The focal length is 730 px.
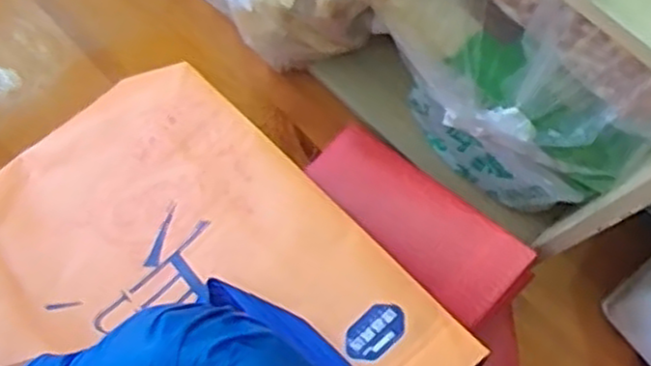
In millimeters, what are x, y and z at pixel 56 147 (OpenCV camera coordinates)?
(-224, -29, 586)

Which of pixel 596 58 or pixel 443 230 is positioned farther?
pixel 443 230

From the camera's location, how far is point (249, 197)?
510mm

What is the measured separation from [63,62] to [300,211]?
0.33 meters

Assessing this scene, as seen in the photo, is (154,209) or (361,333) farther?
(154,209)

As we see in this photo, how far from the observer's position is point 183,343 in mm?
307

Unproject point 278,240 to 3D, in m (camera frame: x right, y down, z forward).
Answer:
(-0.032, 0.038, 0.489)

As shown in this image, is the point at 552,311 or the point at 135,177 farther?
the point at 552,311

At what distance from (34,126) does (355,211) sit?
0.31 metres

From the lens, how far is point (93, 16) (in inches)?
27.11

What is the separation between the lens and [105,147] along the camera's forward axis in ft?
1.88

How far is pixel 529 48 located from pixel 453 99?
6.3 cm

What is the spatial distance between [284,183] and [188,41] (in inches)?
9.95

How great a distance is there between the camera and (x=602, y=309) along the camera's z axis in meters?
0.61

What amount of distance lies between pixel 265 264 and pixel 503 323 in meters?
0.21

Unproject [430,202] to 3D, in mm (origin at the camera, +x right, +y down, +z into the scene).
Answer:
(78, 14, 572)

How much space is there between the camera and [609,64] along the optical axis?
464 millimetres

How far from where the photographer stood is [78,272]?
0.52 meters

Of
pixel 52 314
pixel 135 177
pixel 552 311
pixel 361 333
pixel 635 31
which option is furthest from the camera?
pixel 552 311

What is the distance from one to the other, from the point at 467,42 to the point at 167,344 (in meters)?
0.30

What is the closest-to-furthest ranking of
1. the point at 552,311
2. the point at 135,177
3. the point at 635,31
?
1. the point at 635,31
2. the point at 135,177
3. the point at 552,311

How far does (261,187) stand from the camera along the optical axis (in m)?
0.51

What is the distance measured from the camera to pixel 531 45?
1.587ft
